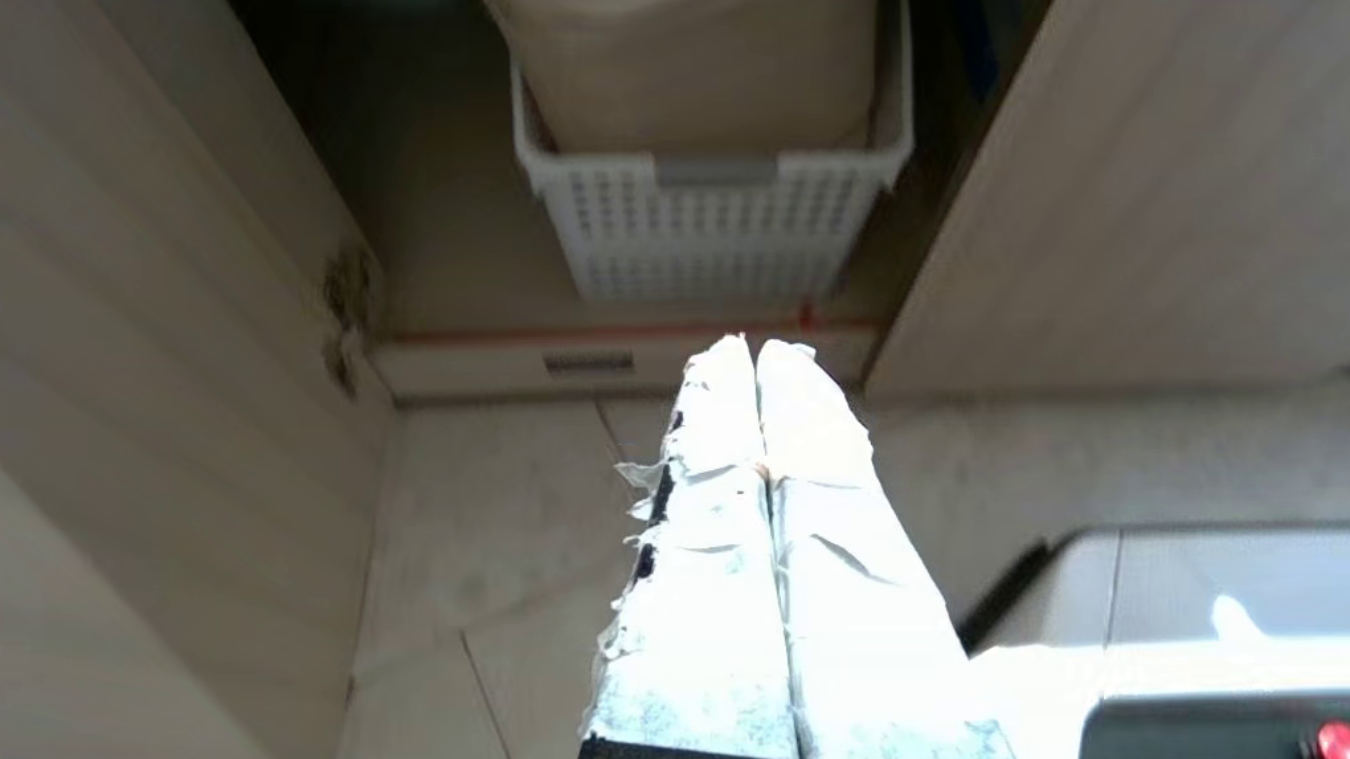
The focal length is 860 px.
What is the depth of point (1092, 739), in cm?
45.1
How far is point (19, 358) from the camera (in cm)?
32.6
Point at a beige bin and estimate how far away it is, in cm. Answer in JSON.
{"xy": [688, 37], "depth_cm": 48.9}
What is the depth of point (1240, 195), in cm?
49.4
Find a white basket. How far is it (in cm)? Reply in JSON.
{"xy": [729, 229], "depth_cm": 62.9}
